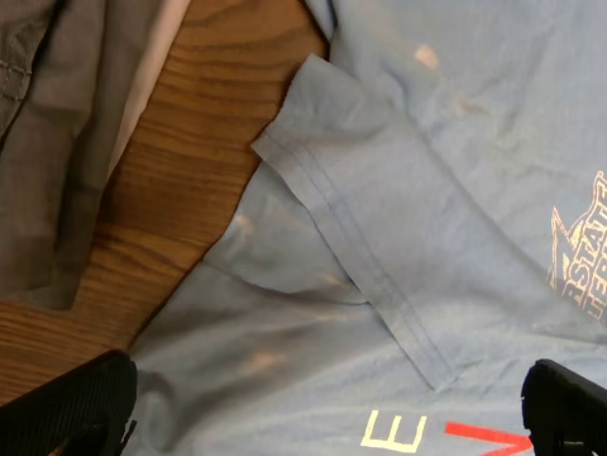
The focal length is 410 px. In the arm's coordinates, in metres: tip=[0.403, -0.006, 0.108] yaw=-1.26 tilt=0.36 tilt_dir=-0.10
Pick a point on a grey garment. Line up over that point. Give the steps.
Grey garment: at (18, 251)
Where the gripper would land: (296, 266)
Error right in the picture ≈ -0.093 m
Error up in the picture ≈ 0.020 m
Picture right, in the arm's axes = (cos(yaw), sin(yaw)) = (cos(-1.26), sin(-1.26)) = (0.306, -0.952)
Picture up, in the arm's axes = (-sin(yaw), cos(yaw)) = (0.952, 0.306)
Move = error right × picture right + error up × picture up = -0.093 × (0.306, -0.952) + 0.020 × (0.952, 0.306) = (-0.009, 0.095) m
Goal = tip + move = (0.403, -0.006) + (-0.009, 0.095) = (0.394, 0.089) m
Distance to move = √((-0.009)² + 0.095²) = 0.095 m
Lined up to begin with (within 0.02 m)? 0.095 ≥ 0.02, so no
